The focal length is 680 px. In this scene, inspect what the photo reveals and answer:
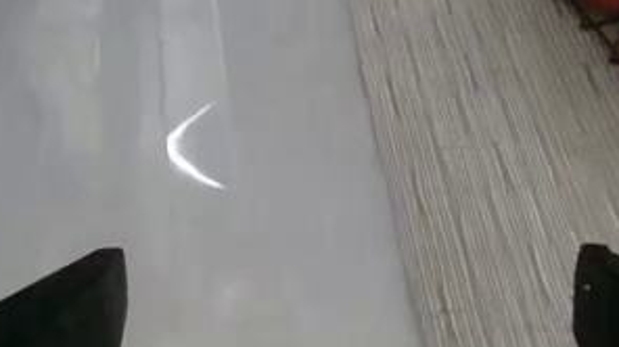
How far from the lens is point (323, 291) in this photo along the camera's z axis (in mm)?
278

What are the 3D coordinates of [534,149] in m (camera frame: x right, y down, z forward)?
(0.104, -0.011, 0.316)

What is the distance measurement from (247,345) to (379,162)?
4.08 inches

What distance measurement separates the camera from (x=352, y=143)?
31.8 cm

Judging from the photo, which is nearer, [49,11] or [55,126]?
[55,126]

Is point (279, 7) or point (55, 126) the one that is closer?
point (55, 126)

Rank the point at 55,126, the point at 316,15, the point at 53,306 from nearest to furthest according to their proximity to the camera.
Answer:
the point at 53,306 < the point at 55,126 < the point at 316,15

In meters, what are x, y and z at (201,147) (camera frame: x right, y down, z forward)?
(-0.051, -0.012, 0.318)

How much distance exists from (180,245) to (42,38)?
0.148 m

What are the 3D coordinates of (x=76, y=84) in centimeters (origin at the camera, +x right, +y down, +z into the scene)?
(-11.7, -4.5, 33.8)

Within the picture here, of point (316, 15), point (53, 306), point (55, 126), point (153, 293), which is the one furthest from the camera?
point (316, 15)

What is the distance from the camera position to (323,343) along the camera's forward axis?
266 millimetres

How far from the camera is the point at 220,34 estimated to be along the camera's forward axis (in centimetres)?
35.6

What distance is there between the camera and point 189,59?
34.7 cm

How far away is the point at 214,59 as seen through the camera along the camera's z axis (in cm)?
34.7

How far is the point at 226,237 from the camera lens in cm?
29.1

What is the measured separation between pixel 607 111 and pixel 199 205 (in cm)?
19.9

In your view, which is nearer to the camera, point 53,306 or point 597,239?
point 53,306

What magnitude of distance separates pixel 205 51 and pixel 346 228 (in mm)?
124

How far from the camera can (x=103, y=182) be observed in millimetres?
306

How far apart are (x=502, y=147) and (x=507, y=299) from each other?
76mm

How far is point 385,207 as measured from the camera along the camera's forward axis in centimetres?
30.0

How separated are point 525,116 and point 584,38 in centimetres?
6.3
